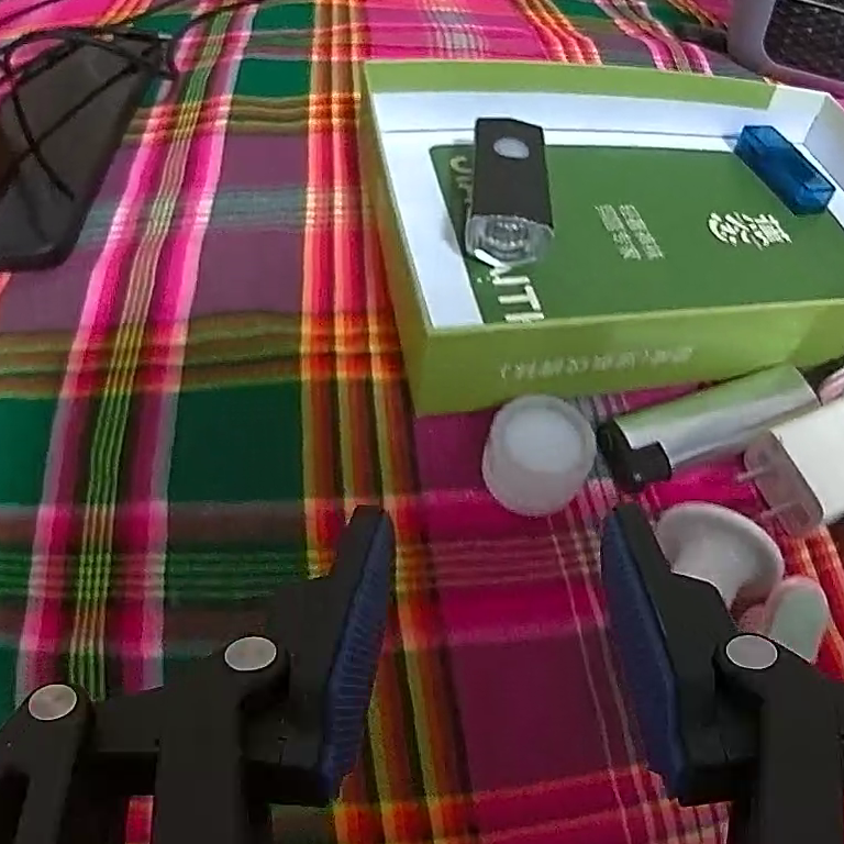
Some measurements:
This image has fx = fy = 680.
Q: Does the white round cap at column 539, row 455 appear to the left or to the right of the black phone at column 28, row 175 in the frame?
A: right
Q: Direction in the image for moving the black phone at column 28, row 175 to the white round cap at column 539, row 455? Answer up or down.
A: down
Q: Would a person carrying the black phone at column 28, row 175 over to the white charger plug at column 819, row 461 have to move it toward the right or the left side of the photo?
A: right
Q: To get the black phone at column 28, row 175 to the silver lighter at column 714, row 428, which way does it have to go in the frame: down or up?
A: down
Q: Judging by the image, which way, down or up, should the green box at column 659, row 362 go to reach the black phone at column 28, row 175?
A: up
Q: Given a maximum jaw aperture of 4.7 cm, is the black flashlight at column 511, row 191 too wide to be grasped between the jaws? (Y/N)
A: N.
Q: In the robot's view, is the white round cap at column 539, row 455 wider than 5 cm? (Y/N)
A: N.
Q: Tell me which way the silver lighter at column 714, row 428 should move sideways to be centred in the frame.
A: left
